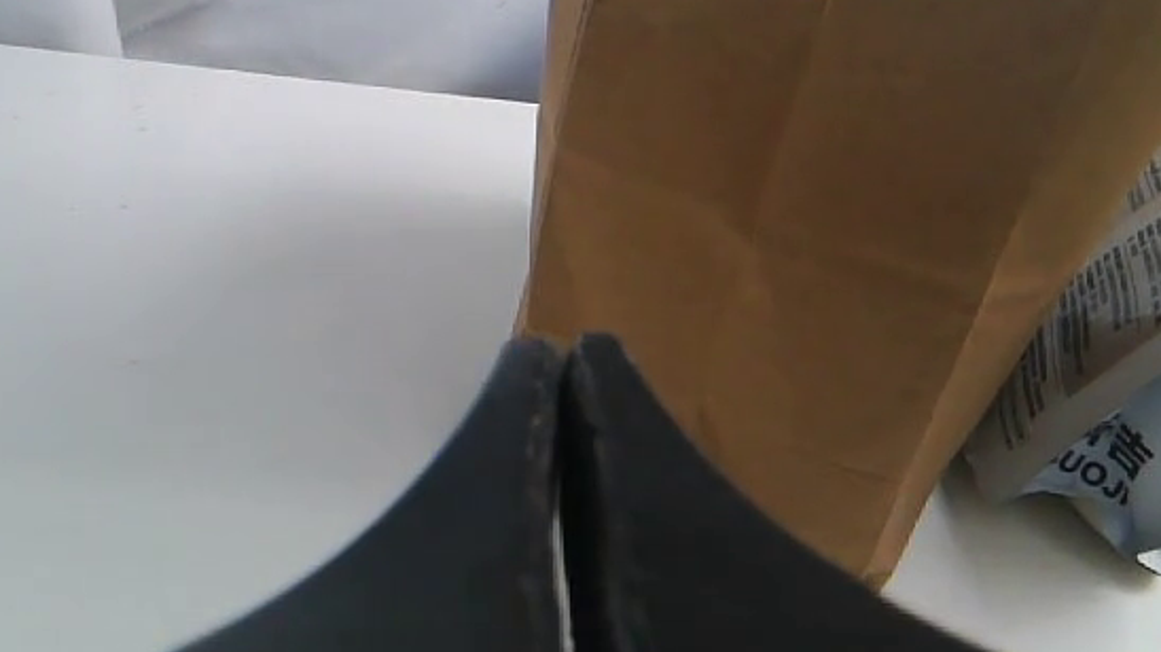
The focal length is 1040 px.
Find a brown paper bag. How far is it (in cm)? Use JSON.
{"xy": [852, 111], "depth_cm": 29.8}
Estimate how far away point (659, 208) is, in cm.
32.8
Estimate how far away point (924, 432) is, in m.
0.333
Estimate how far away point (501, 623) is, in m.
0.061
